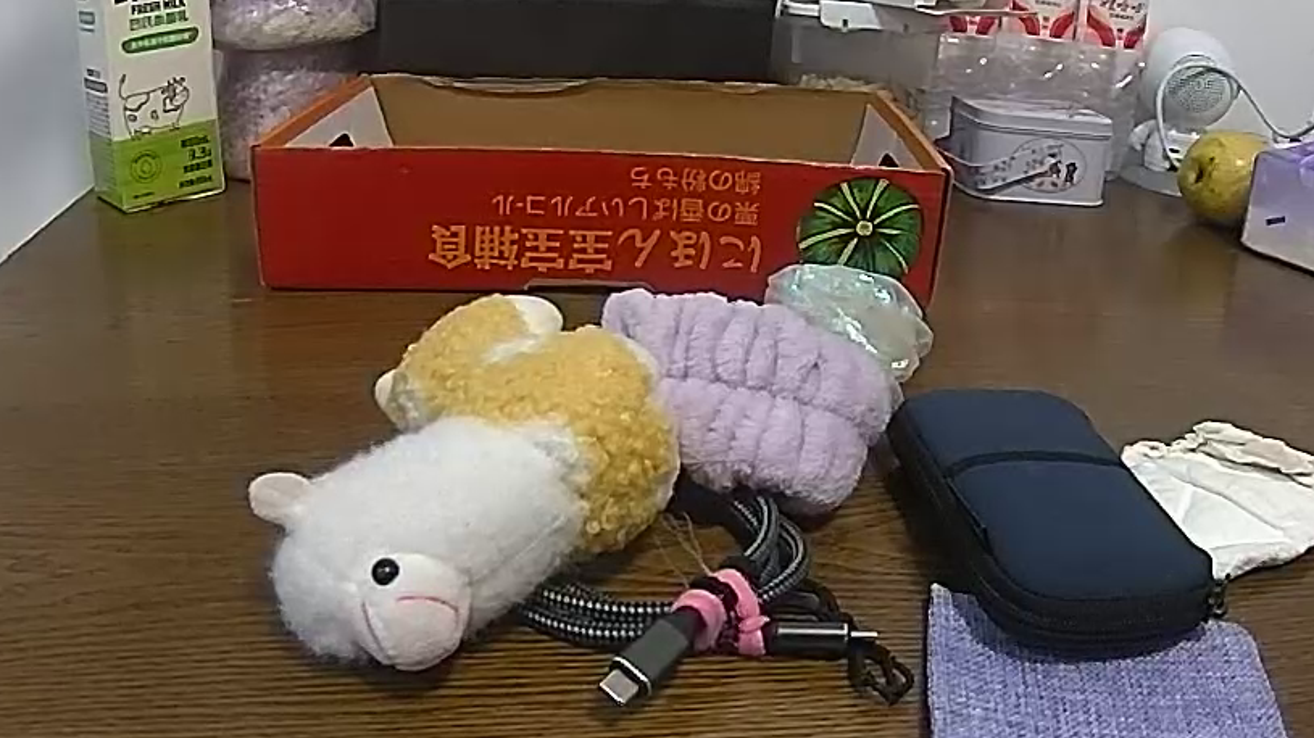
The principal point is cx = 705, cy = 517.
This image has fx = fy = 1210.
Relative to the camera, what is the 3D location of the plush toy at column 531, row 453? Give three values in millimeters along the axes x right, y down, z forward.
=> -40, -9, 301
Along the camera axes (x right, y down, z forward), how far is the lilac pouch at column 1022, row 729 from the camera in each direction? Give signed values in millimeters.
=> 83, 59, 288
